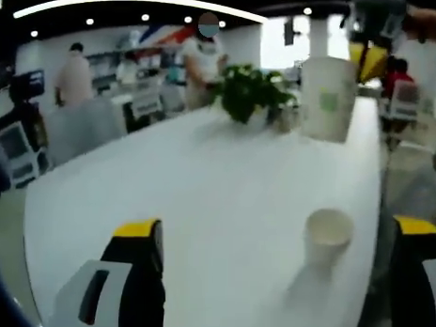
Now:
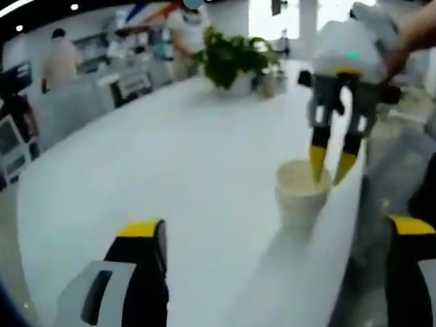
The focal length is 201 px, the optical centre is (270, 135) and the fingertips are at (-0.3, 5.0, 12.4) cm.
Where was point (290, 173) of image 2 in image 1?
[317, 219]
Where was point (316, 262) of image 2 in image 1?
[336, 296]
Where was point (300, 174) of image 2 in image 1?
[326, 219]
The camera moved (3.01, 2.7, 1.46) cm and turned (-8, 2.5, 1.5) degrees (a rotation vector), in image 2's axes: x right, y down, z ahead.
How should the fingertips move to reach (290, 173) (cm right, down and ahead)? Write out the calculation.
In image 1: (317, 219)
Lens distortion: too large to triangulate
Estimated depth ≈ 27.3 cm
Right of the camera ≈ 2.9 cm
Down from the camera ≈ 5.2 cm
From the fingertips = (right, down, depth) - fingertips = (2.9, 5.2, 27.3) - (-0.3, 5.0, 12.4) = (3.2, 0.2, 14.9) cm
Between the fingers? no
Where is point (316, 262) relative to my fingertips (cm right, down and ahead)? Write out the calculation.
In image 1: (336, 296)
Lens distortion: too large to triangulate
Estimated depth ≈ 25.0 cm
Right of the camera ≈ 6.9 cm
Down from the camera ≈ 18.9 cm
From the fingertips = (right, down, depth) - fingertips = (6.9, 18.9, 25.0) - (-0.3, 5.0, 12.4) = (7.2, 13.9, 12.6) cm
Between the fingers? no
